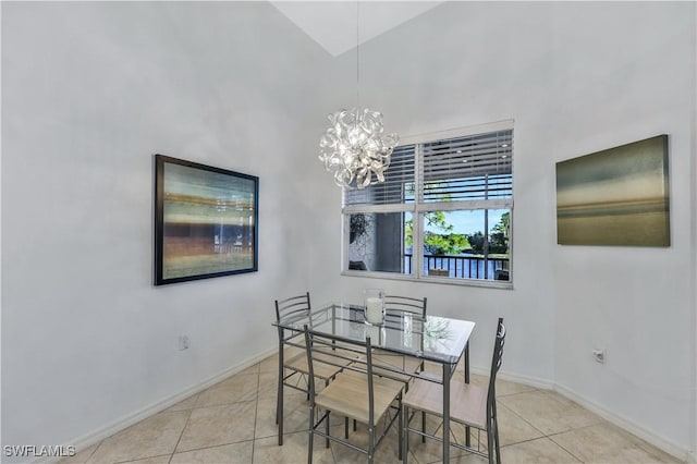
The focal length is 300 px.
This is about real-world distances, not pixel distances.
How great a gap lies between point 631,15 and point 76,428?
478 cm

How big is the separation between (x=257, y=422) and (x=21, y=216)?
6.55 ft

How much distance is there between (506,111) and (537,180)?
74 cm

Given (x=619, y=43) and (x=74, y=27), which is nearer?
(x=74, y=27)

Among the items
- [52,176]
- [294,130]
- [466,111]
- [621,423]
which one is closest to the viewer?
[52,176]

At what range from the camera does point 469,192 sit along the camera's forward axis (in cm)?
321

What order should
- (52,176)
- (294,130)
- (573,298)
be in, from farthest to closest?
(294,130) > (573,298) > (52,176)

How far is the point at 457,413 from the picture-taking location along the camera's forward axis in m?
1.65

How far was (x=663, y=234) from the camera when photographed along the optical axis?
2.00 m

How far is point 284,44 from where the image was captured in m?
3.61

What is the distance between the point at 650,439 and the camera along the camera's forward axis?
6.71ft

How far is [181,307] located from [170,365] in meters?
0.47

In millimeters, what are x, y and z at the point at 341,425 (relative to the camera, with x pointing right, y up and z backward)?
(-53, -1438, -2254)

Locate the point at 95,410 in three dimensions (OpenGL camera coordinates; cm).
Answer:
(-170, -120, -204)

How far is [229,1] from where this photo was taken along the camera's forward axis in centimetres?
292

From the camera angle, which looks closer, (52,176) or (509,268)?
(52,176)

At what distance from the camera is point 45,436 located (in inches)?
71.4

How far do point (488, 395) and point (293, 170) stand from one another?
3119mm

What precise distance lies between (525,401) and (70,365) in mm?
3388

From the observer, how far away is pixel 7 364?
5.49 ft

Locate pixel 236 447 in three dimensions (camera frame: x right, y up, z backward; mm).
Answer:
(-740, -1426, -2008)

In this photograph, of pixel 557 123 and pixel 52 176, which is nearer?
pixel 52 176

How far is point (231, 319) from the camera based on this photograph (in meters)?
3.05
